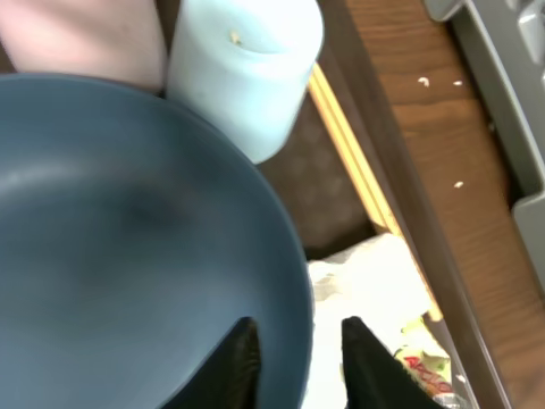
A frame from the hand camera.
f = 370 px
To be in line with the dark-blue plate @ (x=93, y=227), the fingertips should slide 101 mm to the left.
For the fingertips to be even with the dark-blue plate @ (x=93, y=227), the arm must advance 86 mm.
